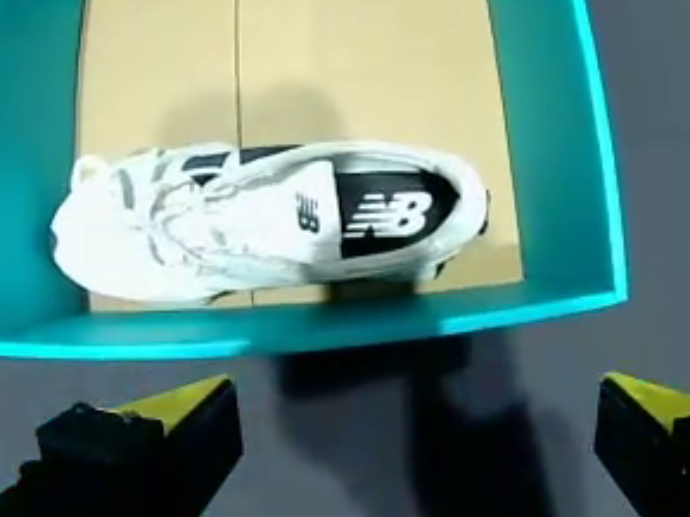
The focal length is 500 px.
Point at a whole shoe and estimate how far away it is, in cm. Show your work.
Pixel: (266, 216)
Edges: (264, 150), (277, 289)
Span in pixels = √((277 - 264)² + (289 - 150)²) = 140 px
True span ≈ 7.9 cm
Distance = focal length · true span / span in pixels = 500 · 7.9 / 140 = 28.2 cm
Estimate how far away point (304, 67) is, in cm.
37.5
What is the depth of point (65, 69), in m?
0.315
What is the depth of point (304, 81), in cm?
37.5
